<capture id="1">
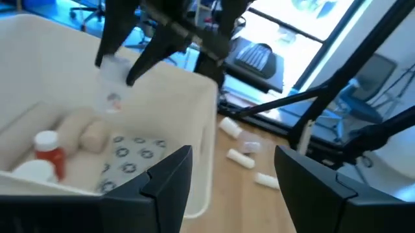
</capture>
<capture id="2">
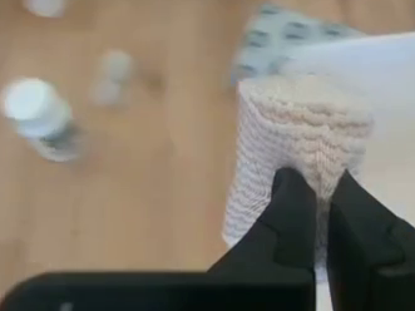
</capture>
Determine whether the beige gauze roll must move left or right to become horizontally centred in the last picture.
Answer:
left
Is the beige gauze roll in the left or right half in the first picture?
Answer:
left
